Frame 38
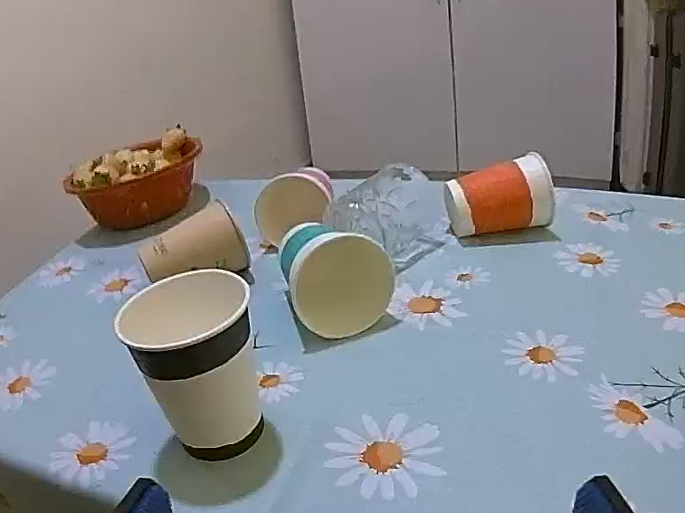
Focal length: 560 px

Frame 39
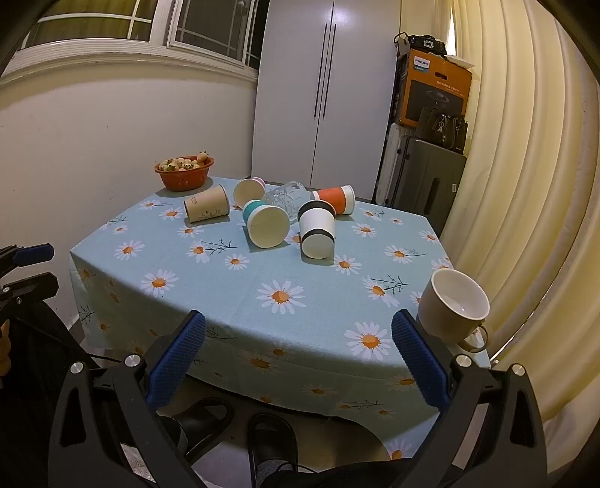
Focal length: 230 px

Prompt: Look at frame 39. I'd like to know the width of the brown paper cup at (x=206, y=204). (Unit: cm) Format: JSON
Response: {"answer_cm": 6.1}

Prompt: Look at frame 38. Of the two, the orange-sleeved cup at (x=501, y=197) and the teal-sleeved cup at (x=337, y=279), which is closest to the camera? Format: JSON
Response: {"answer": "teal-sleeved cup"}

